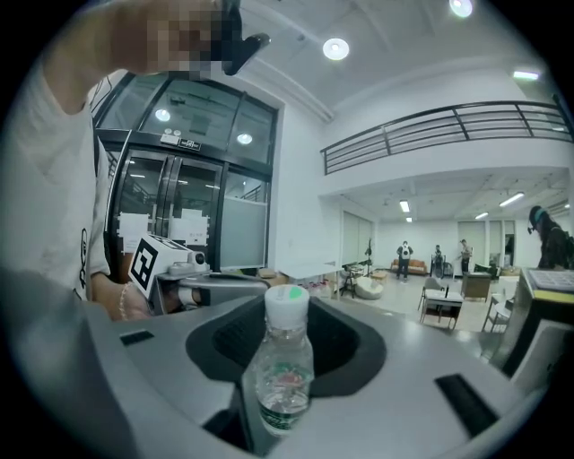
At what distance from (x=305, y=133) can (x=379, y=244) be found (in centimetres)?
639.0

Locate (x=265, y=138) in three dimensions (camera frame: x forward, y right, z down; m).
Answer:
(2.731, -0.550, -2.159)

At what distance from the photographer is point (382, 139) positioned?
7.041ft

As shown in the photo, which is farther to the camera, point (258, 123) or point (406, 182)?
point (258, 123)

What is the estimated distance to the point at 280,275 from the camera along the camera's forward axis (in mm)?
2207

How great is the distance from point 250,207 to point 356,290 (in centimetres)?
363.4

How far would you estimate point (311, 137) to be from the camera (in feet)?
10.371

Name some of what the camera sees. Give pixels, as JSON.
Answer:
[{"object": "clear bottle", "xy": [285, 359]}]

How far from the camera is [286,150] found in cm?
266.5

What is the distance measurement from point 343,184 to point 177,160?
3.143 meters

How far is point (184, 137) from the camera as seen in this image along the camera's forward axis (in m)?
1.663

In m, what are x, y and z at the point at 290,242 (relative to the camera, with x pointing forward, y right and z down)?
(2.702, 0.010, 0.222)

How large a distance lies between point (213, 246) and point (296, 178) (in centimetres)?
213.4

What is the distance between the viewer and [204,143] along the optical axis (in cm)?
184.3

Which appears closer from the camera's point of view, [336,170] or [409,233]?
[336,170]

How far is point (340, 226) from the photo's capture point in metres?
3.956

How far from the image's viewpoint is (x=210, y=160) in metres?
1.956

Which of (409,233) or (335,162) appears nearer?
(335,162)
